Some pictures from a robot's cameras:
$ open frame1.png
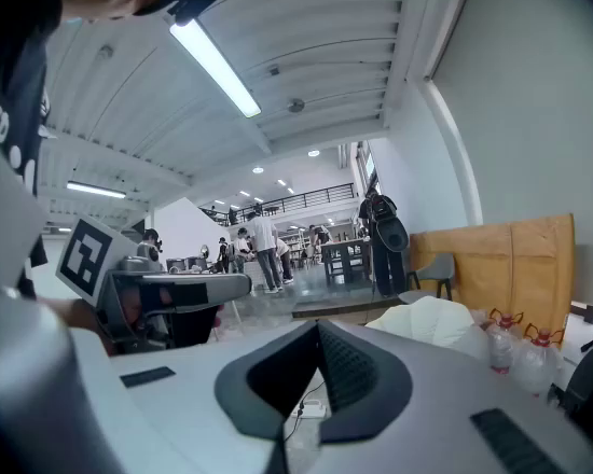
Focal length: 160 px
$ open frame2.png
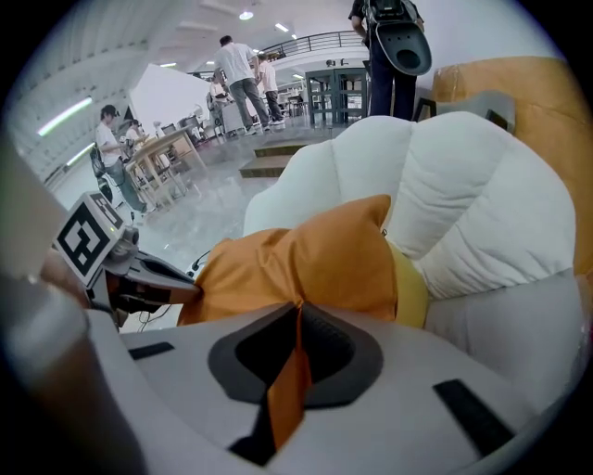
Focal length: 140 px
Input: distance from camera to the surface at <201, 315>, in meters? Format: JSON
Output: {"value_m": 0.15}
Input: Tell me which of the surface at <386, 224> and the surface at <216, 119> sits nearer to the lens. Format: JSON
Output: {"value": "surface at <386, 224>"}
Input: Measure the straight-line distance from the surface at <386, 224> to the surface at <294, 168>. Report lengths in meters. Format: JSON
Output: {"value_m": 0.34}
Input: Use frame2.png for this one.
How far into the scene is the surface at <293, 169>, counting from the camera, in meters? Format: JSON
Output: {"value_m": 0.44}
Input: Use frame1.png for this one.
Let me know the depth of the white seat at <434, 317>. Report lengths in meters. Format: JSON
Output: {"value_m": 0.77}
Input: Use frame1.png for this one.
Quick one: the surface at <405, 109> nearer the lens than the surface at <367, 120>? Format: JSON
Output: {"value": true}
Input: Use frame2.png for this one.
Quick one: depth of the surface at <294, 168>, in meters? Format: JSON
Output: {"value_m": 0.44}
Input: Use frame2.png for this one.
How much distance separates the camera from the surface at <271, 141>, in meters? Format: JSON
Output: {"value_m": 1.65}
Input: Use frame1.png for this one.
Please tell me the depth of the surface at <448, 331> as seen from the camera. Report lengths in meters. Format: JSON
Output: {"value_m": 0.64}
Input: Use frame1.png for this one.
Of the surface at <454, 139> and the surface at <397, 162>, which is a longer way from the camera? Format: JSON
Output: {"value": "surface at <397, 162>"}
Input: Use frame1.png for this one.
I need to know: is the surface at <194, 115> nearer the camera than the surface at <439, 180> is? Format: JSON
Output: {"value": false}
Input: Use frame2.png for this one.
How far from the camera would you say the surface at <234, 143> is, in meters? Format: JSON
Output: {"value_m": 1.89}
